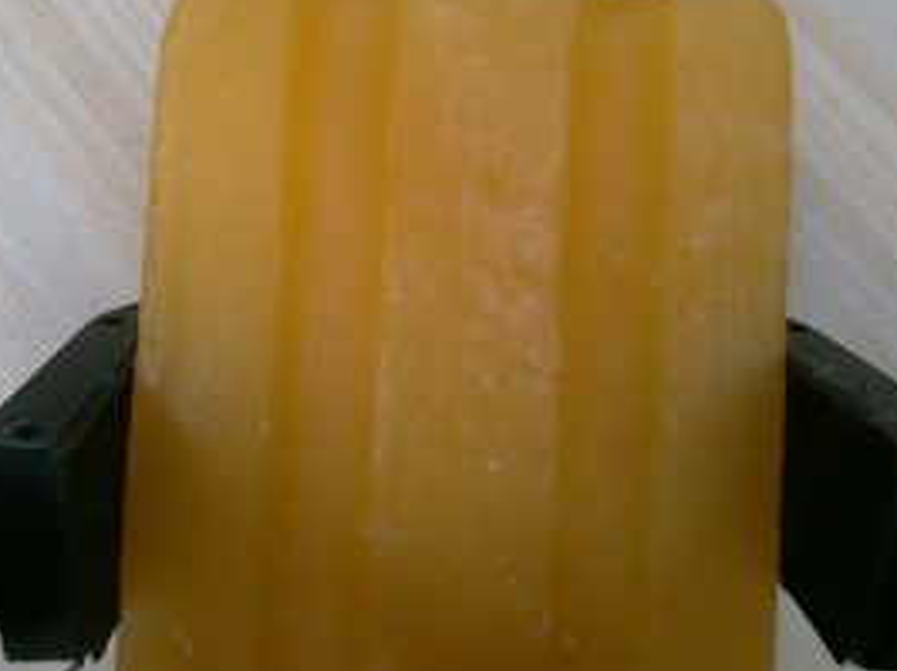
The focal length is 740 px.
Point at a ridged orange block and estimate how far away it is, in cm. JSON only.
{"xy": [463, 338], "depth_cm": 6.8}
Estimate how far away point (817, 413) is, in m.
0.073
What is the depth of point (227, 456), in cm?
6.9
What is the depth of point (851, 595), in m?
0.070
